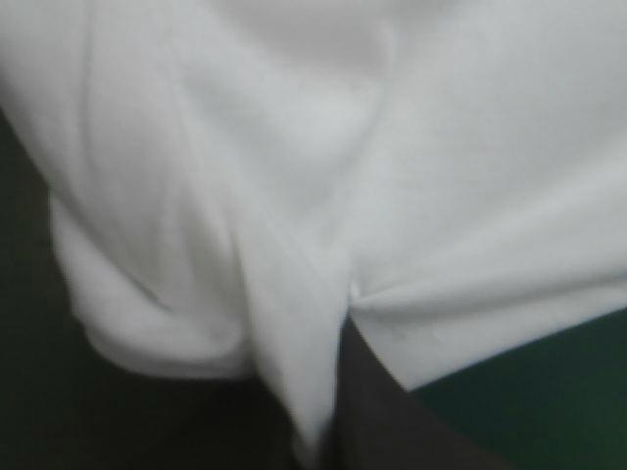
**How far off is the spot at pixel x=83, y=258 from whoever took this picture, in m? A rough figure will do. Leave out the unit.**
0.11

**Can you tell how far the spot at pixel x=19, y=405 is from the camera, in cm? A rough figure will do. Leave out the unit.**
12

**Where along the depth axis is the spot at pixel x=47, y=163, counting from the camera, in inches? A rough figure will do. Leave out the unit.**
4

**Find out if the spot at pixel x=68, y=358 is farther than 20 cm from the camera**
no

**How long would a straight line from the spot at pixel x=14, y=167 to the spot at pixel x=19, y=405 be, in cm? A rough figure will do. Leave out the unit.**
6

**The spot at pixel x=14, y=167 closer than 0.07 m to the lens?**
no

